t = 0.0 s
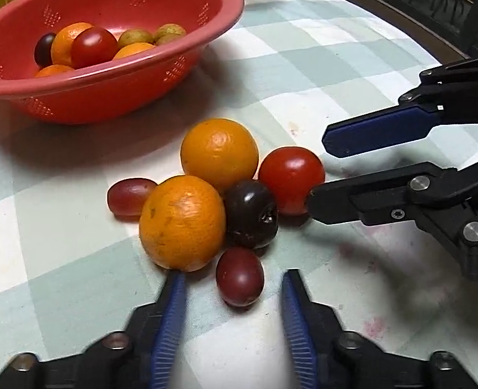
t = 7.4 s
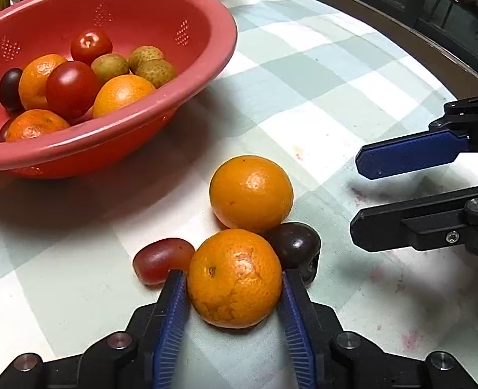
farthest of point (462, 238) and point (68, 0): point (68, 0)
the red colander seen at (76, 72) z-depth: 148 mm
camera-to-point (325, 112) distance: 218 mm
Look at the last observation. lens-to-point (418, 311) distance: 137 mm
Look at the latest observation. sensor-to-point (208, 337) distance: 122 mm
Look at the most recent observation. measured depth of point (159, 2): 198 mm
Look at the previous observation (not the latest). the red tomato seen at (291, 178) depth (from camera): 135 mm
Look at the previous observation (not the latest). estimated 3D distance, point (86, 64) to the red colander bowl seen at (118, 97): 45 mm
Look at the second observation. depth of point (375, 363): 67 mm
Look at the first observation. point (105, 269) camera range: 129 mm
